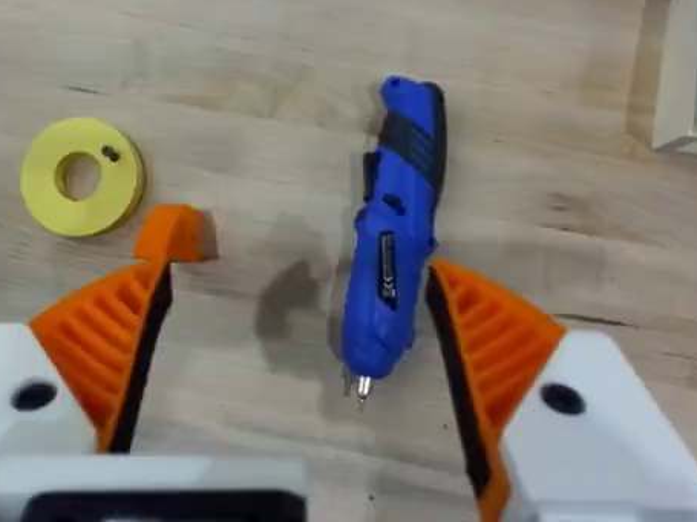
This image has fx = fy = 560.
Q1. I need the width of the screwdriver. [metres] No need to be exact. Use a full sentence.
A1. The screwdriver is approximately 0.05 meters in width.

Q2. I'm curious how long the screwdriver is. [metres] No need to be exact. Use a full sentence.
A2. The physical length of the screwdriver comes to roughly 0.20 meters.

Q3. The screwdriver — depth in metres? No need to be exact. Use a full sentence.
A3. In this image, the depth of the screwdriver is roughly 0.36 meters.

